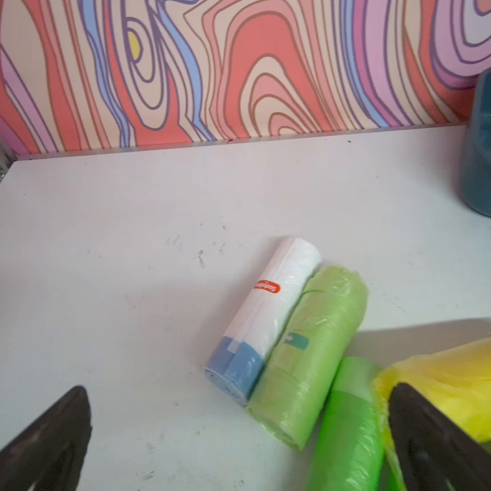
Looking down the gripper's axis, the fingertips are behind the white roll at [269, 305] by 0.143 m.
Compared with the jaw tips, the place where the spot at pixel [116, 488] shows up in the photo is lower.
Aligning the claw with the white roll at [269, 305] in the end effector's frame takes 0.028 m to the right and 0.081 m down.
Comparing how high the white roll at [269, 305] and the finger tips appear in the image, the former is higher.
